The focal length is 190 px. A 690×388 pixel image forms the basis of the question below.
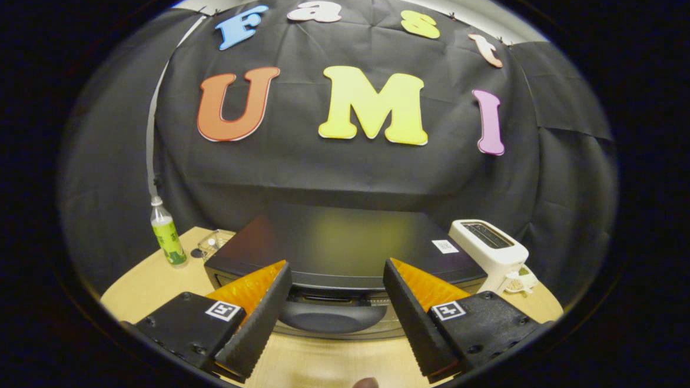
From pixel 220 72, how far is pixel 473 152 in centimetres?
98.0

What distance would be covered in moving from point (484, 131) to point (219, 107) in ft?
3.074

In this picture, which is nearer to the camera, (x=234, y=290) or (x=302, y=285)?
(x=234, y=290)

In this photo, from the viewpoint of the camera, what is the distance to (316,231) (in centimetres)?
25.7

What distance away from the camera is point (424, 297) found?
0.086 m

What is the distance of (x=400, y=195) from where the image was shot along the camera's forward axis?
56.3 cm

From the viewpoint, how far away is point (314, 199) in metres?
0.546

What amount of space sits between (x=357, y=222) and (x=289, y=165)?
32.9 centimetres

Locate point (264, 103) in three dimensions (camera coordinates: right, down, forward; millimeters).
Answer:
(-247, -322, 500)

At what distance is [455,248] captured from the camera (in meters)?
0.223

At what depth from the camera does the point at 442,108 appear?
549mm

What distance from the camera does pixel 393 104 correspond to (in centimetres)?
53.8

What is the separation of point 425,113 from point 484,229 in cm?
44.7

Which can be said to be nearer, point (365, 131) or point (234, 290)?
point (234, 290)

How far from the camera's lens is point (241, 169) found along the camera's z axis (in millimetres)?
521

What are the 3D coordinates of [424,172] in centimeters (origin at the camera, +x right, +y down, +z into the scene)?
(24.7, -7.8, 56.4)

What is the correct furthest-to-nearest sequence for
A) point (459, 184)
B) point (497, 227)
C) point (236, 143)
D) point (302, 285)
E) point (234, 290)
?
1. point (497, 227)
2. point (459, 184)
3. point (236, 143)
4. point (302, 285)
5. point (234, 290)

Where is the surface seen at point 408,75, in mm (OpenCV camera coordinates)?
(230, -487, 536)

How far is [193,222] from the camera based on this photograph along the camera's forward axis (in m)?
0.558

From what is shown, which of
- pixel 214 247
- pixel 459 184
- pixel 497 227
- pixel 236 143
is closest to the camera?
pixel 214 247

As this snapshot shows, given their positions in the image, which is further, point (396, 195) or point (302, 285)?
point (396, 195)

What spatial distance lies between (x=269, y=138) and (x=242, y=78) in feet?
0.997

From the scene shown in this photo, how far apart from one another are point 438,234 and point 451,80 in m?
0.692
